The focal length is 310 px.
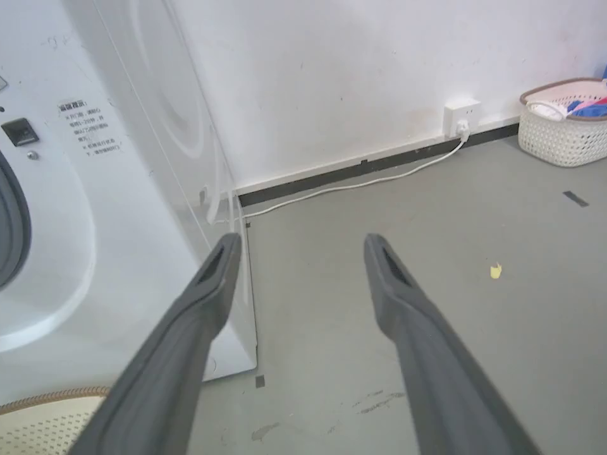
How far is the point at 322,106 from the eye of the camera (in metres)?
0.873

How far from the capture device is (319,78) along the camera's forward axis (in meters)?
0.836

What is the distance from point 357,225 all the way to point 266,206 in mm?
301

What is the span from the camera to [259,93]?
32.60 inches

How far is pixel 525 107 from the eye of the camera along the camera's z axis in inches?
37.43

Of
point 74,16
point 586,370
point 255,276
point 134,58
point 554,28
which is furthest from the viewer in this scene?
point 554,28

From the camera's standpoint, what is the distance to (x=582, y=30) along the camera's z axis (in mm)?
908

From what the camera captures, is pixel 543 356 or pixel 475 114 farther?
pixel 475 114

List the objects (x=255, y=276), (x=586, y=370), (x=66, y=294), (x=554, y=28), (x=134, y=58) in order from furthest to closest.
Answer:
1. (x=554, y=28)
2. (x=255, y=276)
3. (x=586, y=370)
4. (x=66, y=294)
5. (x=134, y=58)

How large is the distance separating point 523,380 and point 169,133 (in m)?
0.678

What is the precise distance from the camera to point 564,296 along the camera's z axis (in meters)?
0.613

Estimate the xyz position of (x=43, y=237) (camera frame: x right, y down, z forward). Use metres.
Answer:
(-0.315, 0.011, 0.363)

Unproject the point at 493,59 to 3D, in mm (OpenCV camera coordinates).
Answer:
(530, -468, 902)

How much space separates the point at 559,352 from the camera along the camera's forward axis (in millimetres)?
533

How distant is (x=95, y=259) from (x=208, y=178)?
26.9 centimetres

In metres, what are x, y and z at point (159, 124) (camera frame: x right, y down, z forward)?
(-0.178, -0.128, 0.387)

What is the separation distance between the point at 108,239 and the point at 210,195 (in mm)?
227

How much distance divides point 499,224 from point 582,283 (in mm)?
213

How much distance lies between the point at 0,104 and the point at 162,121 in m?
0.160

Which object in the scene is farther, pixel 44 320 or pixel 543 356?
pixel 543 356

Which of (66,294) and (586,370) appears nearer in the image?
(66,294)

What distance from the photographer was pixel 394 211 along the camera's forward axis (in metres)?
0.875

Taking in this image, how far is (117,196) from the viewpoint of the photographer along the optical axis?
13.07 inches
